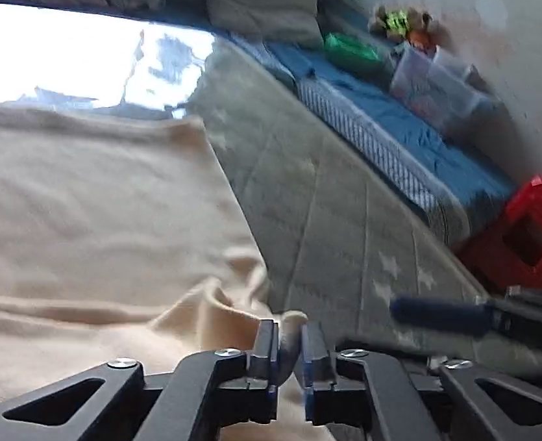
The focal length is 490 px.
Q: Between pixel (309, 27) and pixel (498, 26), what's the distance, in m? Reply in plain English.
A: Taking depth into account, pixel (309, 27) and pixel (498, 26) are 0.86 m apart.
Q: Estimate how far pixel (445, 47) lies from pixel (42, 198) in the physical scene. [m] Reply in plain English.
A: In the real scene, pixel (42, 198) and pixel (445, 47) are separated by 2.16 m, point to point.
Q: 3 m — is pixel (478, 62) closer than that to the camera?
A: Yes.
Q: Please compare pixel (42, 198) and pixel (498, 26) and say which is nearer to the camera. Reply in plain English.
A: From the camera's viewpoint, the closer of pixel (42, 198) and pixel (498, 26) is pixel (42, 198).
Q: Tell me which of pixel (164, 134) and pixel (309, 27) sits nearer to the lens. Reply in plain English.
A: In this photo, of pixel (164, 134) and pixel (309, 27), the one closer to the camera is pixel (164, 134).
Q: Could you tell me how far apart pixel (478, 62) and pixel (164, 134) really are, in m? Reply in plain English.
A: The distance of pixel (478, 62) from pixel (164, 134) is about 1.95 m.
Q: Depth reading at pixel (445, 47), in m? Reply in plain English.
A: Pixel (445, 47) appears at a camera distance of 2.04 m.
